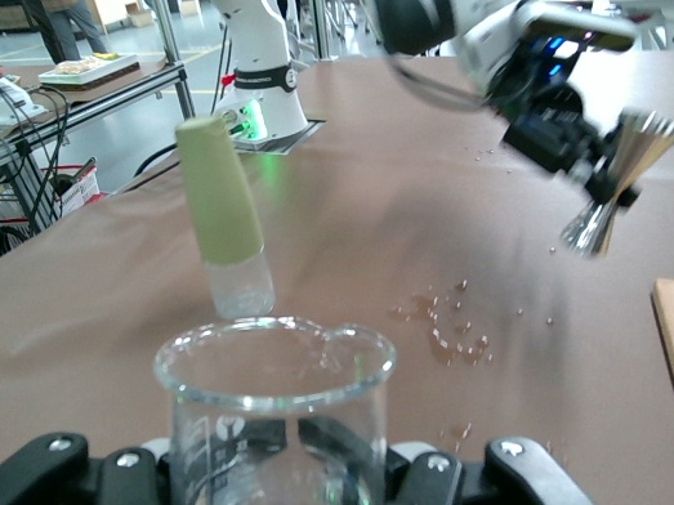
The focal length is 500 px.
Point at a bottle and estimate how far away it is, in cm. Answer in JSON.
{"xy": [227, 219], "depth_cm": 50.9}
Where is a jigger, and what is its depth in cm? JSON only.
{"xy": [635, 151], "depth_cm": 40.2}
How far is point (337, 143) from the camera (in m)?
1.015
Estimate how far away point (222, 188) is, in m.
0.495
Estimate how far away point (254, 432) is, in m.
0.110
